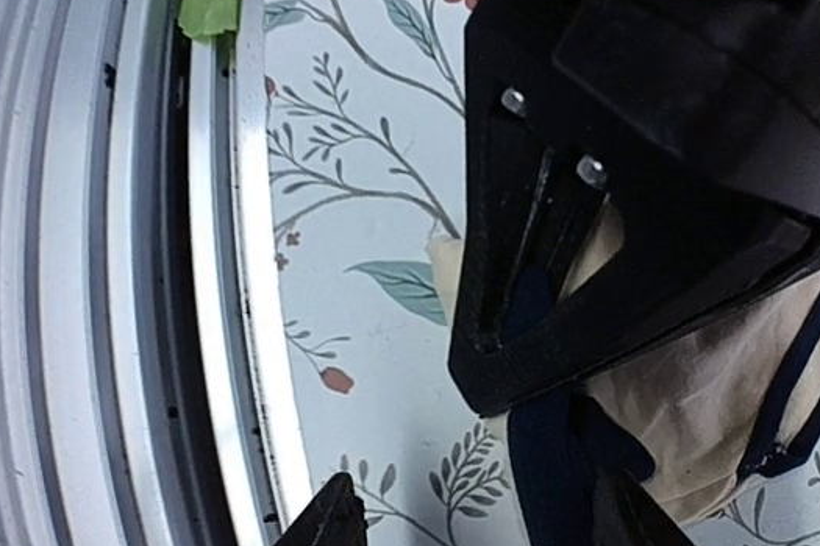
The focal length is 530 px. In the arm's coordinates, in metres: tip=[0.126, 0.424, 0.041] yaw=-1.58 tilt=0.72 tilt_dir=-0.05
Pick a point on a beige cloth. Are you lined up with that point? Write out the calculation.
Beige cloth: pixel (689, 397)
Spot straight below the gripper: (473, 467)
Error right in the picture: about 0.051 m
Error up in the picture: about 0.015 m
Picture right, in the arm's axes = (cos(yaw), sin(yaw)) = (cos(-1.58), sin(-1.58)) = (-0.009, -1.000)
Picture up, in the arm's axes = (-sin(yaw), cos(yaw)) = (1.000, -0.009)
Move = error right * picture right + error up * picture up = 0.051 * (-0.009, -1.000) + 0.015 * (1.000, -0.009) = (0.015, -0.051) m
Target = tip + move = (0.126, 0.424) + (0.015, -0.051) = (0.141, 0.373) m
Distance to move = sqrt(0.015^2 + (-0.051)^2) = 0.053 m
Lined up (within 0.02 m)? 0.053 >= 0.02, so no
